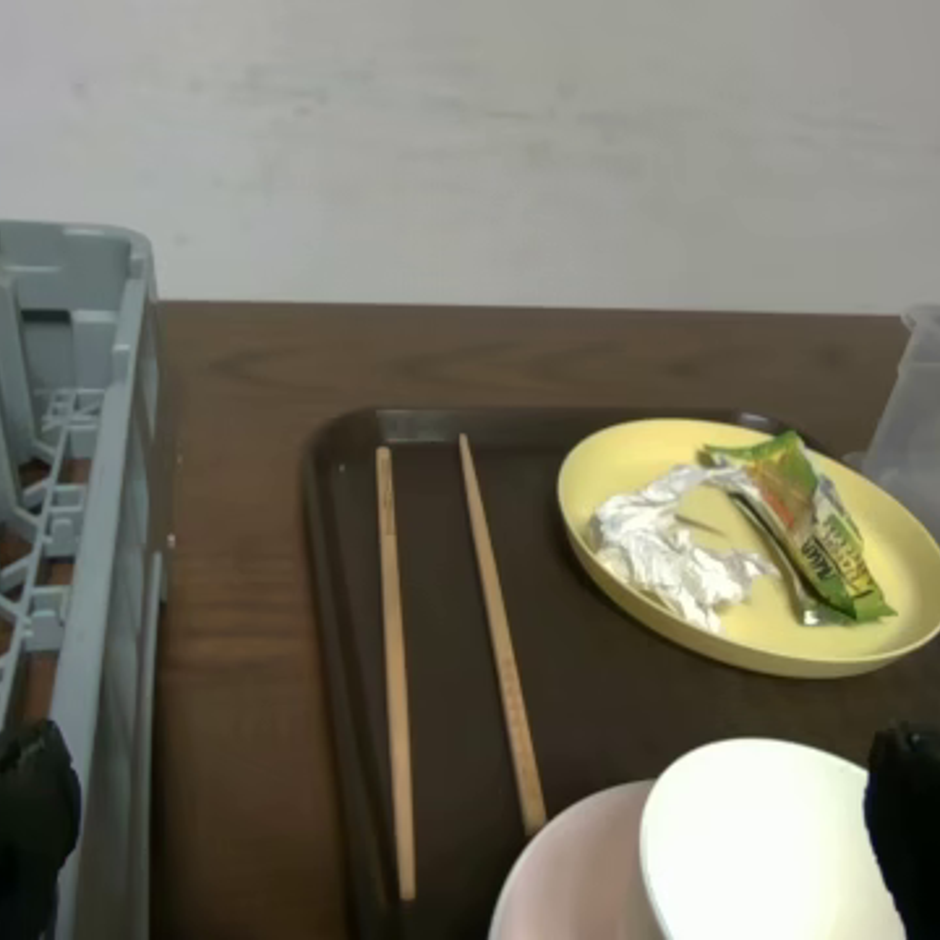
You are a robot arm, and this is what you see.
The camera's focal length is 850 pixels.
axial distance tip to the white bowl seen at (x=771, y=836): 6.4 centimetres
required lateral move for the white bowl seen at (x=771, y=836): right
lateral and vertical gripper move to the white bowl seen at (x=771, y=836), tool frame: right: 6.9 centimetres, down: 8.6 centimetres
